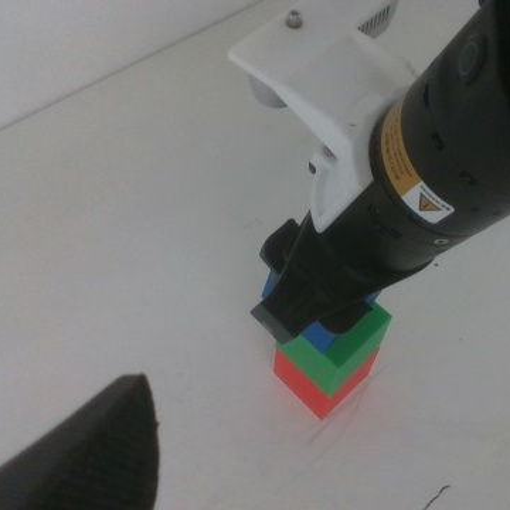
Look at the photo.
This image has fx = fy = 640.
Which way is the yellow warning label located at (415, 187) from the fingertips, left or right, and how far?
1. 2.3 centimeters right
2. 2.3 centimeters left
1. 2.3 centimeters right

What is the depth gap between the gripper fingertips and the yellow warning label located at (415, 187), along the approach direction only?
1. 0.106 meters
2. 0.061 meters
1. 0.106 meters

